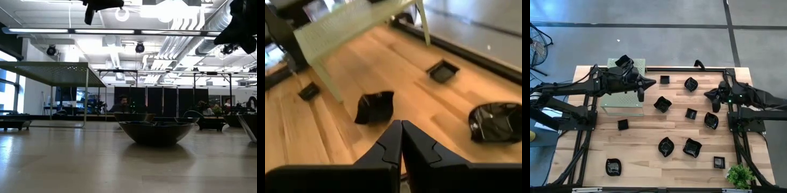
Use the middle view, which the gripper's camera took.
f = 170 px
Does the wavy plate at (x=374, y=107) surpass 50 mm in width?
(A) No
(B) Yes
(B)
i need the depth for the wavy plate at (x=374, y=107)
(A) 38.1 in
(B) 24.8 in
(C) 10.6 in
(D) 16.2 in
(D)
